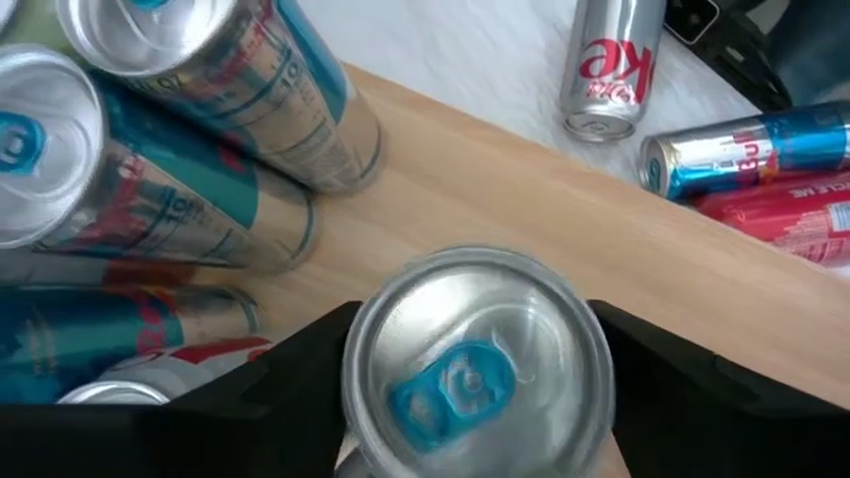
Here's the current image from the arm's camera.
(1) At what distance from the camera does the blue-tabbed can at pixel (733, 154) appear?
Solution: Seen from the camera, the blue-tabbed can at pixel (733, 154) lies at a depth of 0.297 metres.
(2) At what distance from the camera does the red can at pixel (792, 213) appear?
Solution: Seen from the camera, the red can at pixel (792, 213) lies at a depth of 0.273 metres.
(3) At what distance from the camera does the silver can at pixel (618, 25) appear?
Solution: Seen from the camera, the silver can at pixel (618, 25) lies at a depth of 0.306 metres.
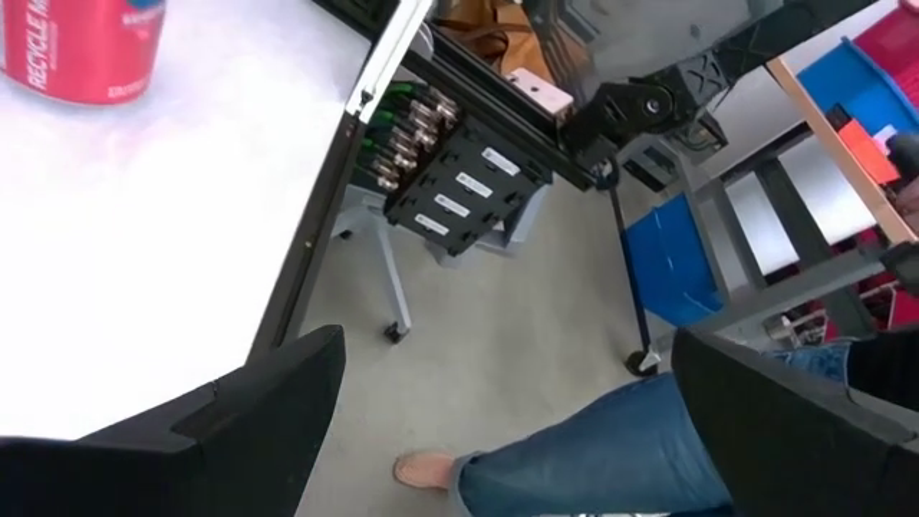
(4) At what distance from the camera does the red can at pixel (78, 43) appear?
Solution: Seen from the camera, the red can at pixel (78, 43) lies at a depth of 0.203 metres.
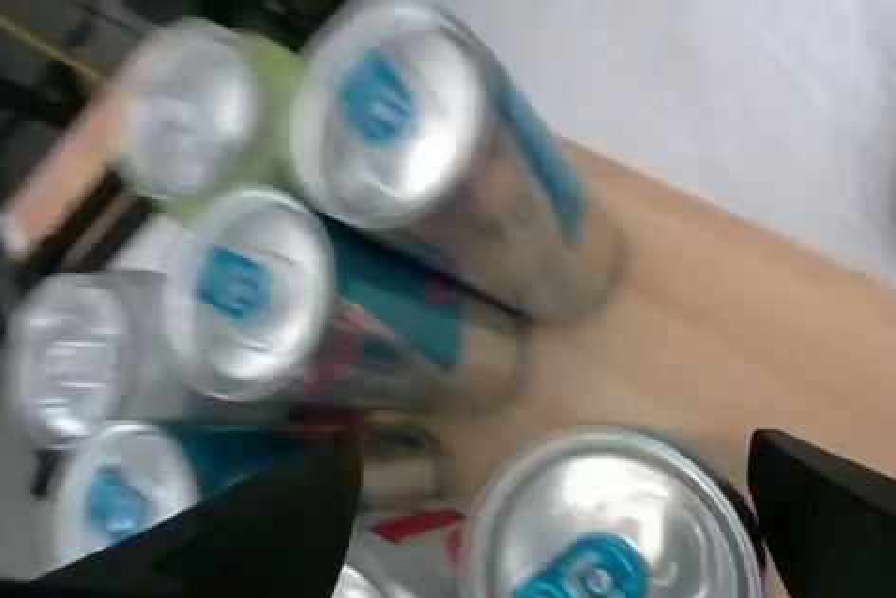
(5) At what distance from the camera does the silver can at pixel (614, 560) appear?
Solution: Seen from the camera, the silver can at pixel (614, 560) lies at a depth of 0.102 metres.
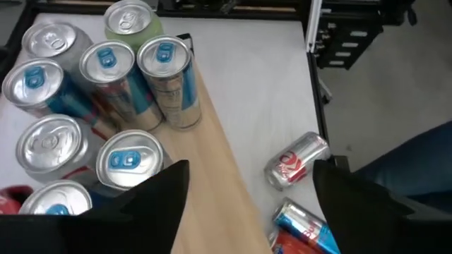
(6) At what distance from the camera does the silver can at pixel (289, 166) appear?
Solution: Seen from the camera, the silver can at pixel (289, 166) lies at a depth of 0.406 metres.
